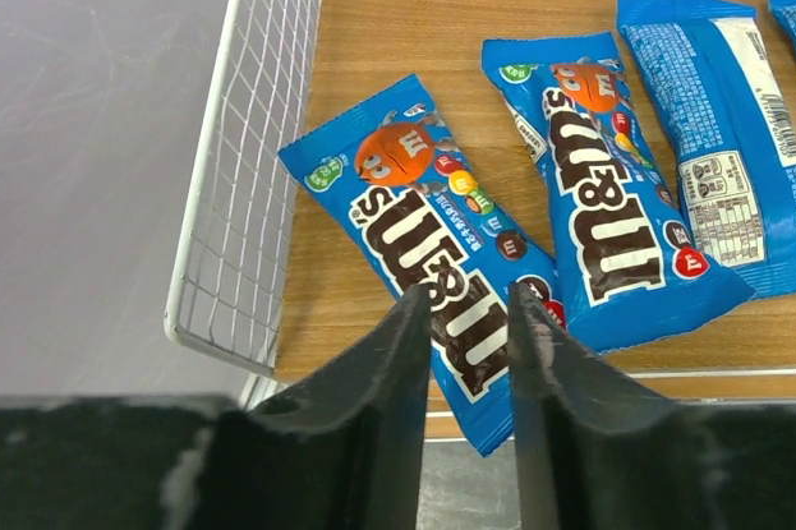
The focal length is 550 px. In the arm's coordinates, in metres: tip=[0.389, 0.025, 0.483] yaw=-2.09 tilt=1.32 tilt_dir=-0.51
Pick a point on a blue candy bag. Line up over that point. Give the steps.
Blue candy bag: at (776, 230)
Where the gripper would land: (473, 328)
Gap right in the image ~ 0.110 m
Gap up in the image ~ 0.035 m
Image right, in the arm's axes = (cos(yaw), sin(yaw)) = (cos(-2.09), sin(-2.09)) = (-0.496, -0.868)
Image up, in the arm's axes = (-sin(yaw), cos(yaw)) = (0.868, -0.496)
Move = gap right * image right + gap up * image up = 0.110 * (-0.496, -0.868) + 0.035 * (0.868, -0.496) = (-0.024, -0.113) m
Goal = tip + move = (0.389, 0.025) + (-0.024, -0.113) = (0.365, -0.088) m
Distance to move = sqrt((-0.024)**2 + (-0.113)**2) = 0.116 m
Lined up before the move (within 0.02 m)? 0.116 >= 0.02, so no
